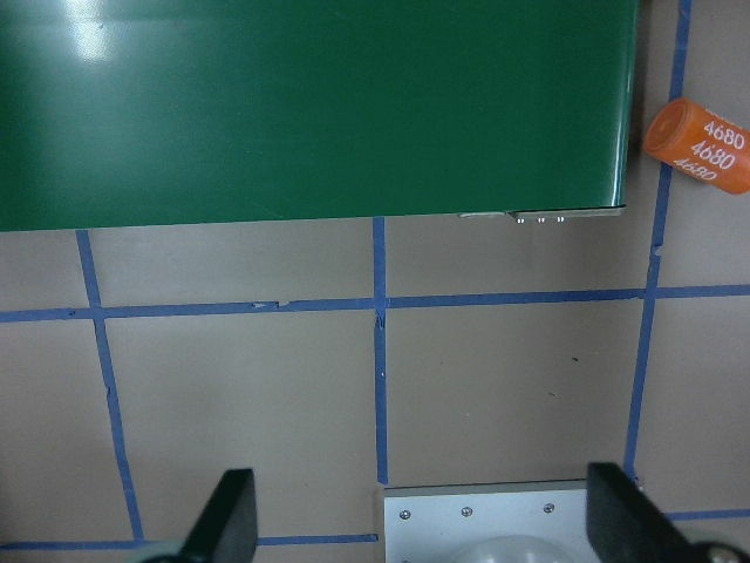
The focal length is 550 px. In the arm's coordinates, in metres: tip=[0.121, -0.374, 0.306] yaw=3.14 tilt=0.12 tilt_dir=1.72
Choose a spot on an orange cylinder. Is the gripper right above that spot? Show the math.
Orange cylinder: at (688, 137)
Spot straight below the gripper: (384, 266)
Gap right in the image ≈ 0.225 m
Gap up in the image ≈ 0.099 m
Image right, in the arm's axes = (cos(yaw), sin(yaw)) = (cos(3.14), sin(3.14)) = (-1.000, 0.002)
Image up, in the arm's axes = (-sin(yaw), cos(yaw)) = (-0.002, -1.000)
Move = gap right × image right + gap up × image up = 0.225 × (-1.000, 0.002) + 0.099 × (-0.002, -1.000) = (-0.225, -0.099) m
Goal = tip + move = (0.121, -0.374) + (-0.225, -0.099) = (-0.104, -0.473) m
Length of the move = √((-0.225)² + (-0.099)²) = 0.246 m
Lined up (within 0.02 m)? 0.246 ≥ 0.02, so no
